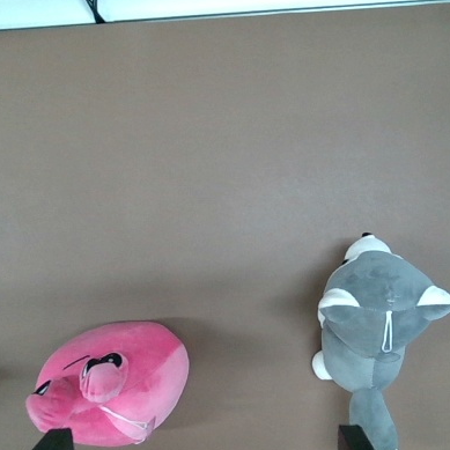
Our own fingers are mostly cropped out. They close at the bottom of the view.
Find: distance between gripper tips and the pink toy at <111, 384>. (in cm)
The pink toy at <111, 384> lies roughly 30.1 centimeters from the fingertips.
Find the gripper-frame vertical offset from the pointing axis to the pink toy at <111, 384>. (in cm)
In the gripper frame, the vertical correction needed to align with the pink toy at <111, 384> is 8.3 centimeters down.
